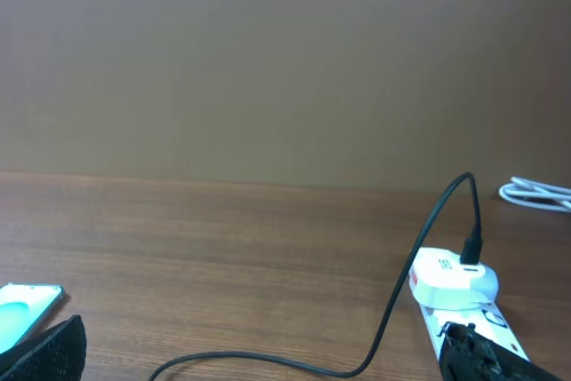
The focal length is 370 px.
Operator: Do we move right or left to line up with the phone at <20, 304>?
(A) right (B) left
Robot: (B)
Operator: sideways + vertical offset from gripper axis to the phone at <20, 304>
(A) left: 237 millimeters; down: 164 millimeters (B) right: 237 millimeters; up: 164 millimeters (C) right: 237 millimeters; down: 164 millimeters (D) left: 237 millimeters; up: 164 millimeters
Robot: (A)
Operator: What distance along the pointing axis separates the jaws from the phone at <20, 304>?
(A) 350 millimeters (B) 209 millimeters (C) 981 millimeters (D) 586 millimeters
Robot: (B)
